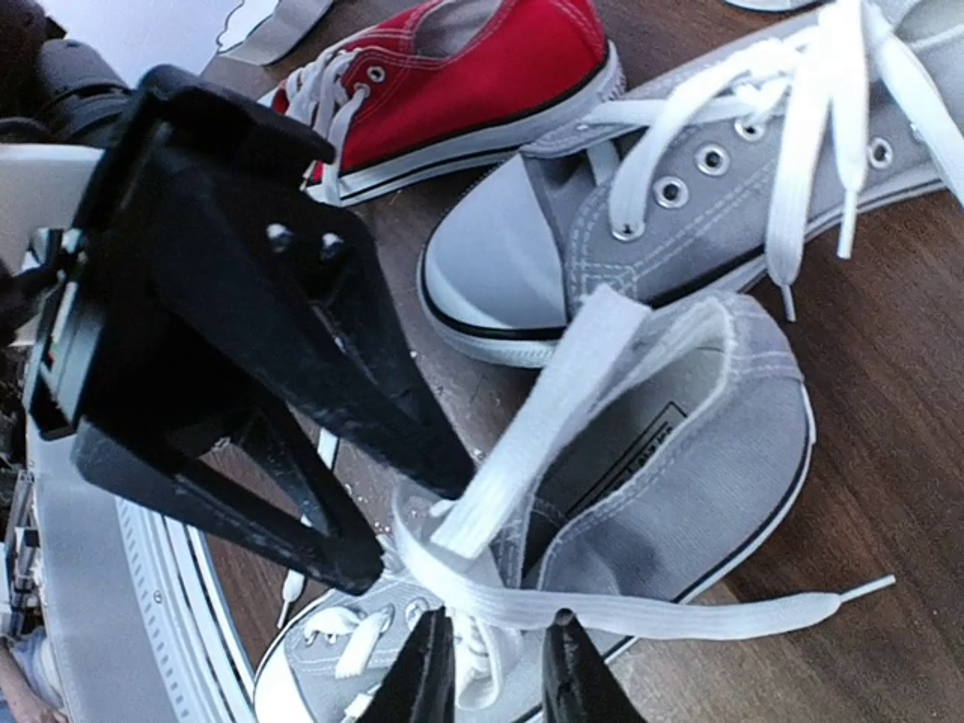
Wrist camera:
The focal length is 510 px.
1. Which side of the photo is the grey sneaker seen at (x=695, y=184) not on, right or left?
left
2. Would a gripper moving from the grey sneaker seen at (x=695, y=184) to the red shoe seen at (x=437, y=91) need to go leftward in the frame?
yes
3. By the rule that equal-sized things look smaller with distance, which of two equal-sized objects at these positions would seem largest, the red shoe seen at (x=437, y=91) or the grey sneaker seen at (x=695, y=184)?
the grey sneaker
